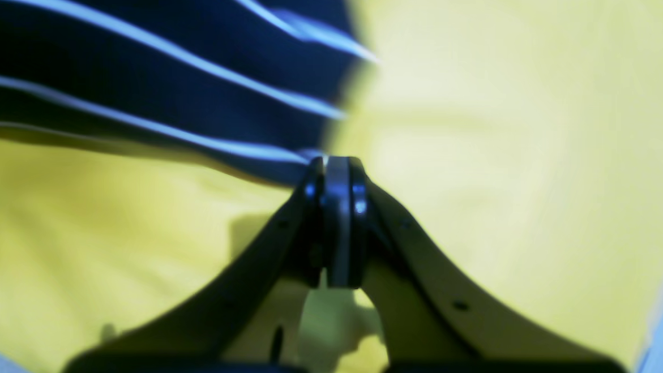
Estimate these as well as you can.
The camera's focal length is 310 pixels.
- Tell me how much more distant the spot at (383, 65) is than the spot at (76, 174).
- 5.1cm
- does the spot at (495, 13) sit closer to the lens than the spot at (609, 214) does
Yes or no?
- Yes
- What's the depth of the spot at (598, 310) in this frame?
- 25.7cm
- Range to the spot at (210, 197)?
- 15.9cm
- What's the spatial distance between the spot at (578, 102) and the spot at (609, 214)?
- 10.2cm
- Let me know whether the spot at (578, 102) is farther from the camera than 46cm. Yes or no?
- No
